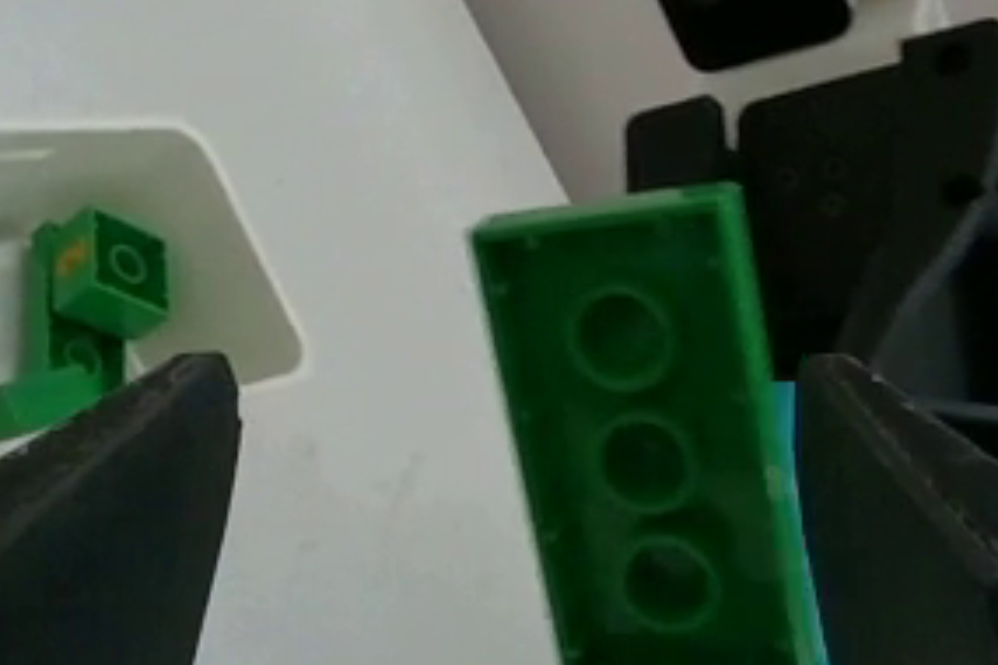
Does the green lego at (113, 267) fit in 7 centimetres of space side to side? Answer: Yes.
Please tell me the depth of the green brick at (621, 302) as seen from the camera. Answer: 16.3 centimetres.
